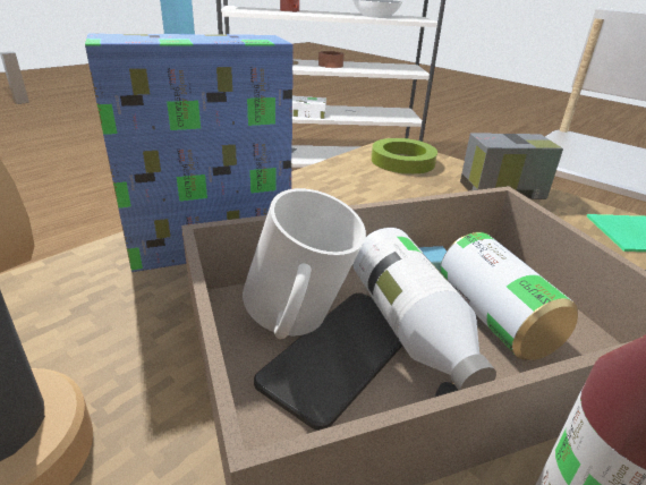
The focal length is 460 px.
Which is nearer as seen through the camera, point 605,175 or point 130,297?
point 130,297

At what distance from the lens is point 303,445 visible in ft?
0.798

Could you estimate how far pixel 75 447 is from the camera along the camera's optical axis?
11.54 inches

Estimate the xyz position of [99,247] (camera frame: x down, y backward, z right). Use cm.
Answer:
(0.6, -53.5, -25.6)

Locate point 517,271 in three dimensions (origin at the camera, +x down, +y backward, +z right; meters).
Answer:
(0.026, -0.407, 0.173)

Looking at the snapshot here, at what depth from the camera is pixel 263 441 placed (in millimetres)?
326

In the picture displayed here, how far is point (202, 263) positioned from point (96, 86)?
0.179 meters

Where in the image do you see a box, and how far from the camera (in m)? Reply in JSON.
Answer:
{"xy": [511, 163], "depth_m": 0.670}

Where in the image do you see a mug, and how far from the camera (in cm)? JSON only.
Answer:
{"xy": [291, 257], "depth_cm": 34.6}

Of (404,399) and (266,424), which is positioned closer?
(266,424)

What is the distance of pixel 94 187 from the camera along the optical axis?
2106mm

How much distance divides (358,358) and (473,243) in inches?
6.47

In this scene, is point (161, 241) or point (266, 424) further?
point (161, 241)

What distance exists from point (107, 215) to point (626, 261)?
1.869 m

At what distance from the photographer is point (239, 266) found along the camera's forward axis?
471 millimetres

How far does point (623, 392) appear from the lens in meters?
0.208

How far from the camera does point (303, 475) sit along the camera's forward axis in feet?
0.826

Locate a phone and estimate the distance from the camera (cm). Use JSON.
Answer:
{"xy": [330, 363], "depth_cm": 38.1}

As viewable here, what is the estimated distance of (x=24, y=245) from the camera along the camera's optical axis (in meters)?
0.234

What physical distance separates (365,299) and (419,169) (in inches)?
14.96
